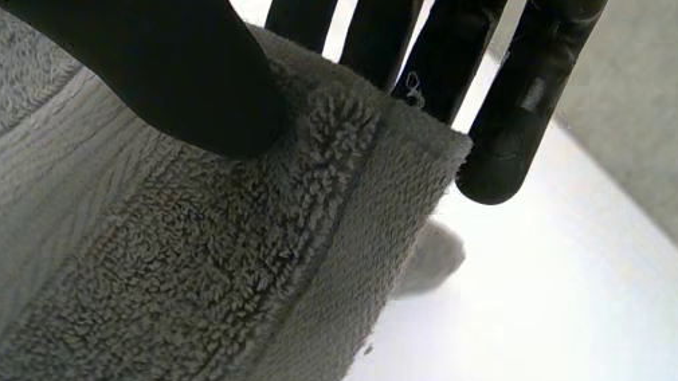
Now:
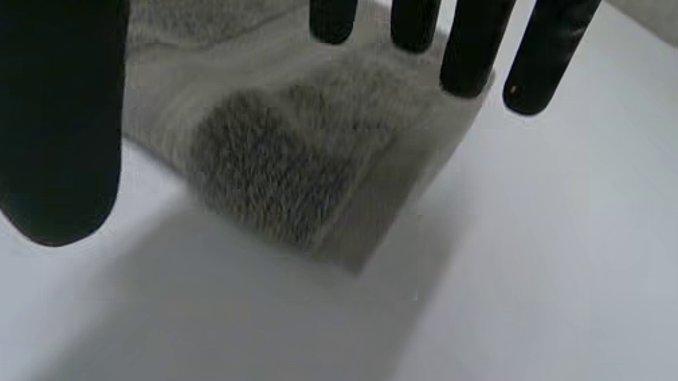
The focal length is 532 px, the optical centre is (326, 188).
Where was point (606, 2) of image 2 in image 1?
[607, 175]
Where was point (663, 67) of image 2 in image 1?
[650, 257]
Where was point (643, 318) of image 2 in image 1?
out of view
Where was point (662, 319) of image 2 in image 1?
out of view
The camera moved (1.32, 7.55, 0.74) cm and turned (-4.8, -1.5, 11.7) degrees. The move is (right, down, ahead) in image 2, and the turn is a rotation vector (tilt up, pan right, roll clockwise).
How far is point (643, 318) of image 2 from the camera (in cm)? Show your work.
Match in image 1: out of view, so can't triangulate
Depth by eye ≈ 23.9 cm
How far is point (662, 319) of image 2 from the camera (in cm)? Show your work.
Match in image 1: out of view, so can't triangulate
Depth by eye ≈ 24.3 cm
